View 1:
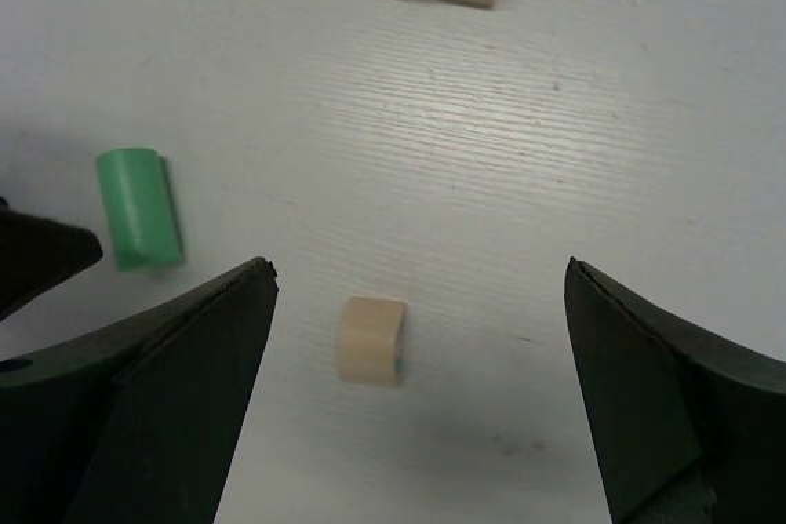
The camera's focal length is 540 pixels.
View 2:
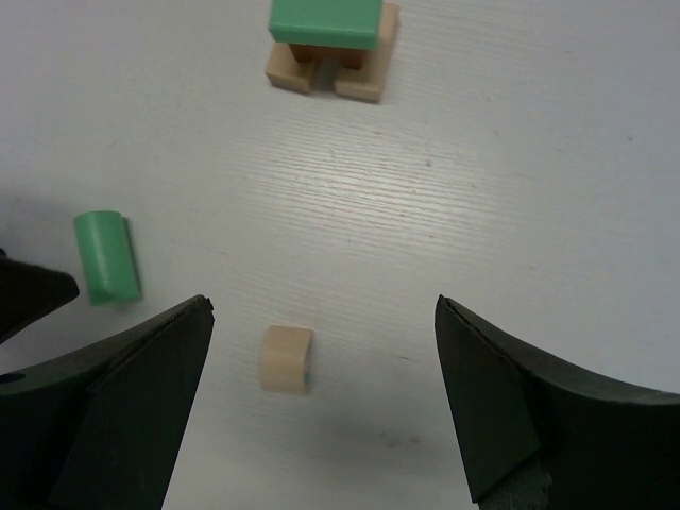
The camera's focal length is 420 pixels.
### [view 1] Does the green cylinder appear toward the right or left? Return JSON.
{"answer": "left"}

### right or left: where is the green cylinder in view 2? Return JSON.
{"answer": "left"}

